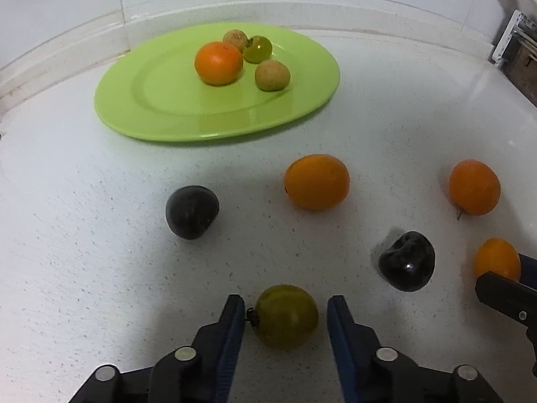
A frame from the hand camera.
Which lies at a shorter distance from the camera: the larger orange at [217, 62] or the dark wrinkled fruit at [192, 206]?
the dark wrinkled fruit
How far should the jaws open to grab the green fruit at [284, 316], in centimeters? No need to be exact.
3 cm
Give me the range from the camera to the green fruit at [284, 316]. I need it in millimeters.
106 mm
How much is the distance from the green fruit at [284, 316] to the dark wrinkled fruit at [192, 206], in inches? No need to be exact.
3 in
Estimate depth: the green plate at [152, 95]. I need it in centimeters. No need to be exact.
20 cm
